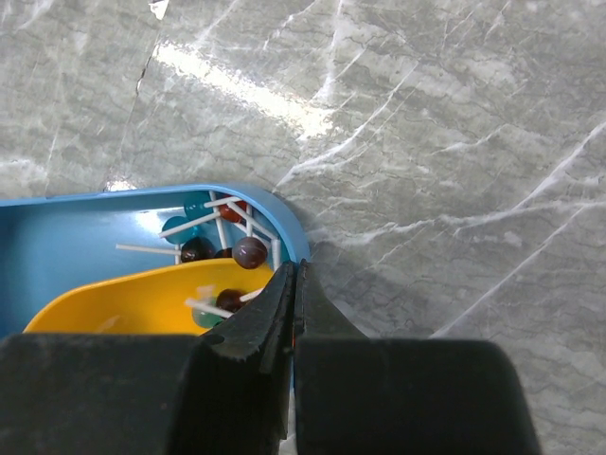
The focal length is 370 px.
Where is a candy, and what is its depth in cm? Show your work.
Location: (251, 252)
Opposite edges: (238, 241), (262, 265)
Span in the image = sqrt((262 - 238)^2 + (265 - 241)^2) = 34 px
True span ≈ 1.5 cm
Distance from the camera = focal length * true span / span in the image = 370 * 1.5 / 34 = 16.3 cm
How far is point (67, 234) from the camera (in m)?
0.204
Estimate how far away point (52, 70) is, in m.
0.196
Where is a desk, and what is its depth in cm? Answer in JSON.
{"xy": [426, 142], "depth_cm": 17.1}
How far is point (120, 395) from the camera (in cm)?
3.1
